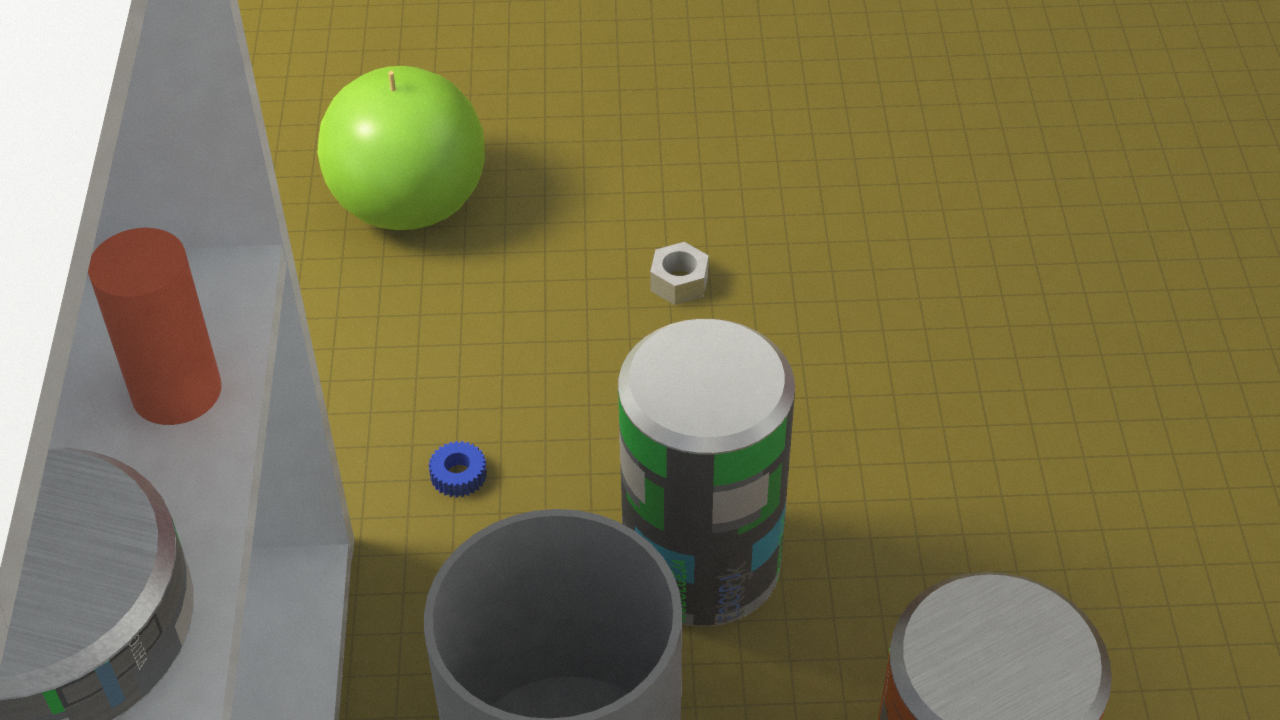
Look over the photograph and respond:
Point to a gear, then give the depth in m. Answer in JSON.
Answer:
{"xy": [461, 479], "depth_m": 0.798}

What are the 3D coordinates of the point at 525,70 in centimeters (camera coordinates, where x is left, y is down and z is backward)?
(6.2, -15.6, -99.2)

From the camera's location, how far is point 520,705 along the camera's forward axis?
0.729 m

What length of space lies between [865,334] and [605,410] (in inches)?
5.09

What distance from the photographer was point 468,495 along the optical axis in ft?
2.635

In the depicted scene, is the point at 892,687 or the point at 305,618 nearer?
the point at 892,687

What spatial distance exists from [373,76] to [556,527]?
307 mm

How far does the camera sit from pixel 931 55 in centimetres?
99.7

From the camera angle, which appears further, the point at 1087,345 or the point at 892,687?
the point at 1087,345

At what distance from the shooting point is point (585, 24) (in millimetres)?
1018

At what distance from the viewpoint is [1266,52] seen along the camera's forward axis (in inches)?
39.18

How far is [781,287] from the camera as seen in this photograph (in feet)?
2.900

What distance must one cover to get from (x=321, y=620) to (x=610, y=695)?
122 millimetres

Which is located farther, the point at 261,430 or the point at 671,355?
the point at 671,355

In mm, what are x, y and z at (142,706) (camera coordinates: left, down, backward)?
(140, 98, -520)

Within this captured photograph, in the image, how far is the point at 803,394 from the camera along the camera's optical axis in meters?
0.839

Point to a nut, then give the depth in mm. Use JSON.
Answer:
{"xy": [679, 262], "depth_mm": 887}

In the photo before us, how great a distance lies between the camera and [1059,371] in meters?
0.847

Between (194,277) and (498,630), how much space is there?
177mm
